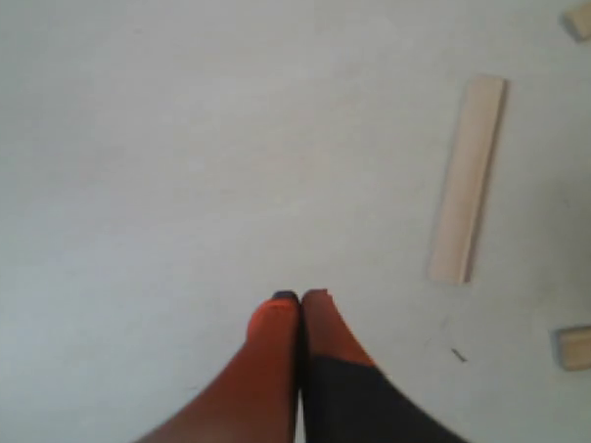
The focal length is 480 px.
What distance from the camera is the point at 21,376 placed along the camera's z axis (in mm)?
257

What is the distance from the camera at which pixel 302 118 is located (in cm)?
25.6

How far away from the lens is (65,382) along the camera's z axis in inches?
10.06

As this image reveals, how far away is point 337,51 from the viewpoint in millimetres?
258

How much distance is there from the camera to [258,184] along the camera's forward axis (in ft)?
0.84

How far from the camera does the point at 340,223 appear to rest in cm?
25.2

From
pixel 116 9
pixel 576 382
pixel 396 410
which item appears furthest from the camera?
pixel 116 9

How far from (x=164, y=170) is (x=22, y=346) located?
0.12m

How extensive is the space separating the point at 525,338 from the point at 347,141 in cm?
13.3

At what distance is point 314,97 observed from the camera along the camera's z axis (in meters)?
0.26

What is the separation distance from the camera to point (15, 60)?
26.8 centimetres

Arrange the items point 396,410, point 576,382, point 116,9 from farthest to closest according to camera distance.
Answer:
point 116,9, point 576,382, point 396,410

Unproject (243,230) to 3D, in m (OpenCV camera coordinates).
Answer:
(-0.028, 0.005, 0.254)

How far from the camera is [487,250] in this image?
0.25m

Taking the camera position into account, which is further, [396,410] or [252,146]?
[252,146]

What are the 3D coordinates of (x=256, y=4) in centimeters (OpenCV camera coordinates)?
(-2.1, -12.0, 26.3)

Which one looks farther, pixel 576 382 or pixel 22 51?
pixel 22 51

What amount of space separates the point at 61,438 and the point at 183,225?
0.12 metres

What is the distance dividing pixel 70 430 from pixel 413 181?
0.22 m

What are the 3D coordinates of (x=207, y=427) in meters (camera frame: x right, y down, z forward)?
(-0.011, 0.027, 0.065)

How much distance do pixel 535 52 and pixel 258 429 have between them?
257 millimetres

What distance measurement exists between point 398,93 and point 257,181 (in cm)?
8.9
